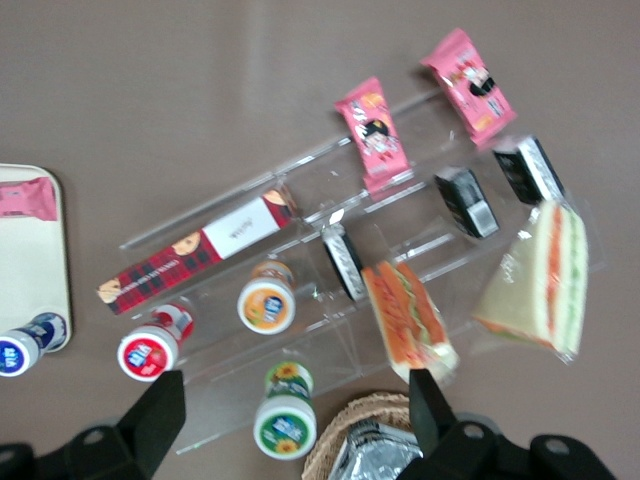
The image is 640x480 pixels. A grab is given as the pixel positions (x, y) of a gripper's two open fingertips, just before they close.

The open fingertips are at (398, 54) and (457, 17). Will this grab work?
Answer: No

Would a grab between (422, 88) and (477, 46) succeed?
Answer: Yes

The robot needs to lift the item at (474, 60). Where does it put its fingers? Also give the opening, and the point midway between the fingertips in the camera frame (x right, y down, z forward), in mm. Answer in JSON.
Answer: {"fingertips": [[441, 122], [492, 73]], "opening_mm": 84, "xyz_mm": [176, -175, 473]}

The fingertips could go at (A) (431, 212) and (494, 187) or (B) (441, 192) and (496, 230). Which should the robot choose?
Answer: A

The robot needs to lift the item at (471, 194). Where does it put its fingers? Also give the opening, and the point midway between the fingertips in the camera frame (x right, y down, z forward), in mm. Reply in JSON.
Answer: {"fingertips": [[442, 213], [485, 189]], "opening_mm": 52, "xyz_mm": [152, -43, 420]}

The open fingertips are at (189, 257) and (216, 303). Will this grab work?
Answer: No

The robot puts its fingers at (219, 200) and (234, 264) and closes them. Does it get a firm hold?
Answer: No

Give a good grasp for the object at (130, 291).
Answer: [[187, 224], [216, 271]]

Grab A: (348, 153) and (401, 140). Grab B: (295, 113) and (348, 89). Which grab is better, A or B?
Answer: A

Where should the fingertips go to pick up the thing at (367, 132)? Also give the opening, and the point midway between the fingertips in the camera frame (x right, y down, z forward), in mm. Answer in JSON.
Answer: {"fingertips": [[346, 148], [398, 126]], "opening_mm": 70, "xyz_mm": [59, -128, 478]}

